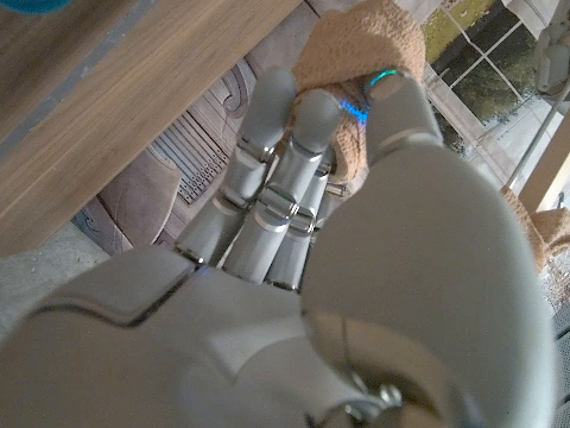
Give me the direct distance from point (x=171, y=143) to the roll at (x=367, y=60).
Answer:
0.556 metres.
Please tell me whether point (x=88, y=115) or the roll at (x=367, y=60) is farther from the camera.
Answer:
Point (x=88, y=115).
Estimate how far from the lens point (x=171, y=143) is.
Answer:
0.578 metres.
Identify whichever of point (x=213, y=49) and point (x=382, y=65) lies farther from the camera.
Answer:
Point (x=213, y=49).
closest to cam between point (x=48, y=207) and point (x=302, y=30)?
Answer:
Point (x=48, y=207).
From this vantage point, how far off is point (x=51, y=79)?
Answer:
0.276 metres.
